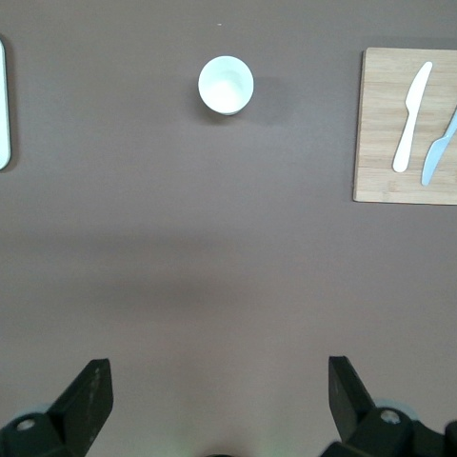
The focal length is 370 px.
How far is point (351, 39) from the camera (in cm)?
57.5
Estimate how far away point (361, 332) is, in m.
0.642
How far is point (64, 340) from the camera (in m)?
0.643
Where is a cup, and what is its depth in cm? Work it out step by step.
Pixel: (226, 85)
Edges: (205, 64), (245, 104)
Size in the image = √((245 − 205)² + (104 − 64)²) = 57 px
Actual size ≈ 7.6 cm
Distance from the camera = focal length × actual size / size in the image = 370 × 7.6 / 57 = 49.3 cm
